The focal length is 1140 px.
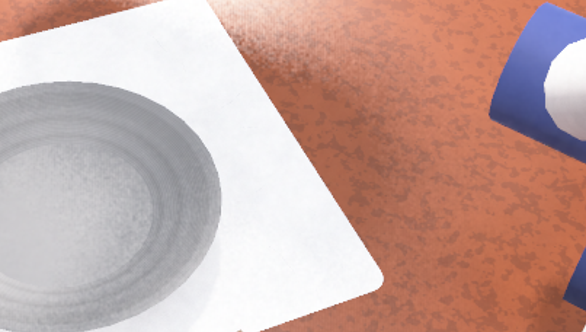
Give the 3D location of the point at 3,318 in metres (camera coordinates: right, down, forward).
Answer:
(-0.178, 0.094, 0.698)

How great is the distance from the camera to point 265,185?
81.3 centimetres

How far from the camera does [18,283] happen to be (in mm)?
733

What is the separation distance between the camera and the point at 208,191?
0.780 metres

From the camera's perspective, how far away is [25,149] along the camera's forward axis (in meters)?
0.809

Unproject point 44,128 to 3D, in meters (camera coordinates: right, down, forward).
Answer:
(-0.180, -0.026, 0.818)

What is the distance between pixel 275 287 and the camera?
756mm

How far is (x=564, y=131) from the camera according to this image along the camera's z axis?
2.334 feet

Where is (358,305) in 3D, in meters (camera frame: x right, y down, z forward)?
(0.042, 0.090, 0.754)

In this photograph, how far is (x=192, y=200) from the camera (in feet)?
2.556

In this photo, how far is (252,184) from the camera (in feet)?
2.666

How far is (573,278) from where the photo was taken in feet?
1.797
